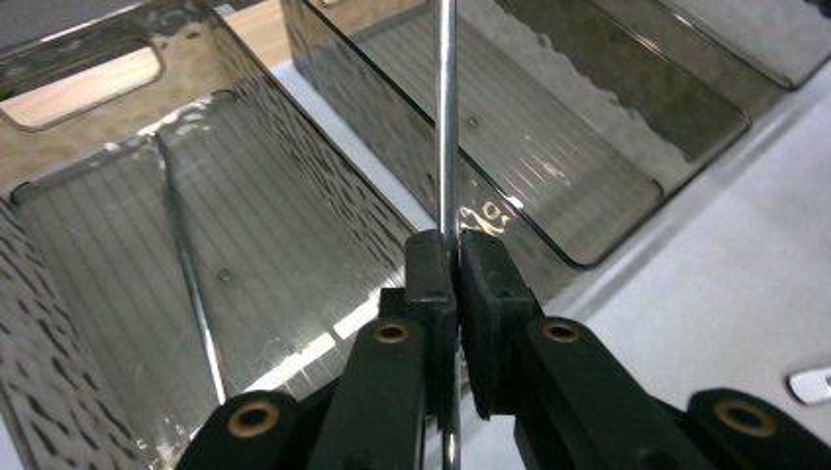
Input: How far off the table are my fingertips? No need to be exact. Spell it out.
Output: Thirteen centimetres
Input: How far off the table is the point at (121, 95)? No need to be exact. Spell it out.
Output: Three centimetres
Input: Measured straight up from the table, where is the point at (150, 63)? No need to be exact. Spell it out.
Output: Four centimetres
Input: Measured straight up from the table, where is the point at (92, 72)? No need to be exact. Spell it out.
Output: Five centimetres
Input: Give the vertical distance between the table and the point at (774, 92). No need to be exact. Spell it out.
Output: Seven centimetres
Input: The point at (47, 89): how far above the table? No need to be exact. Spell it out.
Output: Five centimetres
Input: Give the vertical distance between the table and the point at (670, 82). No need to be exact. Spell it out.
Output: Seven centimetres
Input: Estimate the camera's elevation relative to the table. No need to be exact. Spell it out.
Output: Twenty-four centimetres
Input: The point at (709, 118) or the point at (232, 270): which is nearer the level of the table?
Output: The point at (232, 270)
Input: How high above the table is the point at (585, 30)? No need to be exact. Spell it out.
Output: Six centimetres
